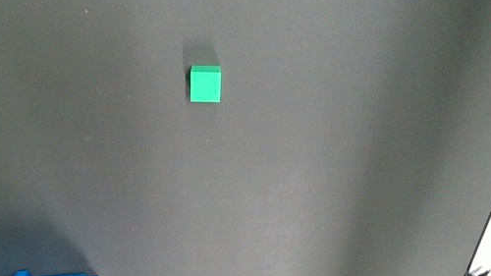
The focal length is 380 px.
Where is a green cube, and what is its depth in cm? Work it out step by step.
Position in the image: (203, 76)
Edges: (205, 66), (205, 101)
Span in the image = 101 - 66 = 35 px
True span ≈ 4.1 cm
Depth = focal length · true span / span in the image = 380 · 4.1 / 35 = 44.5 cm
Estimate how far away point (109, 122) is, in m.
0.500
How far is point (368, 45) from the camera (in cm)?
44.6
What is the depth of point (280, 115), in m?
0.492
